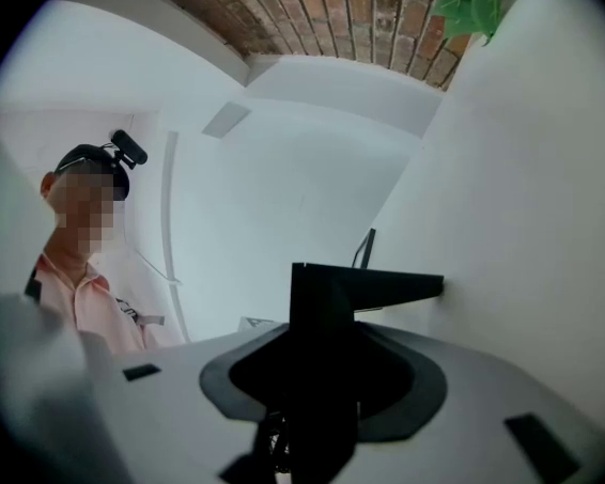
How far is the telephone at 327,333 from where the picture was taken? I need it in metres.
It's about 0.086 metres away.

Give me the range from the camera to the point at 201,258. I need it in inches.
Maybe 43.0 inches.

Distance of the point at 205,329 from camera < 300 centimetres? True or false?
True.

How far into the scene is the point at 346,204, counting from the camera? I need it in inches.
Depth: 26.4 inches.

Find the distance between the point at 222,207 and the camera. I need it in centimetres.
Looks like 90.1 centimetres.

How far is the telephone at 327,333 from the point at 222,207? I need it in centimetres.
Around 98.2 centimetres.

